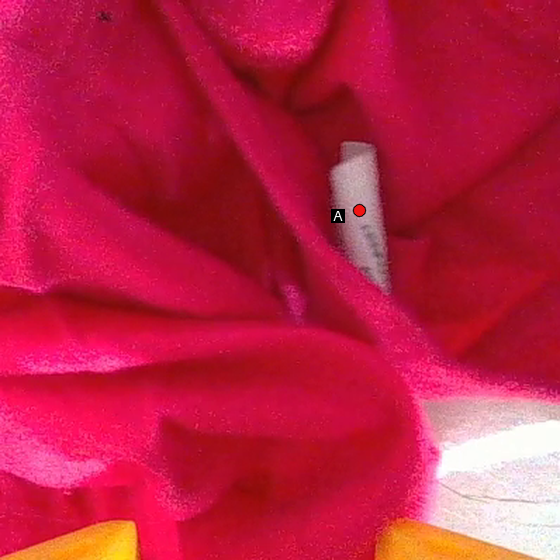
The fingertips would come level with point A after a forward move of 2.6 cm.
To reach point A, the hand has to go right.
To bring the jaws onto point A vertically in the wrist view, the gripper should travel 5.1 cm up.
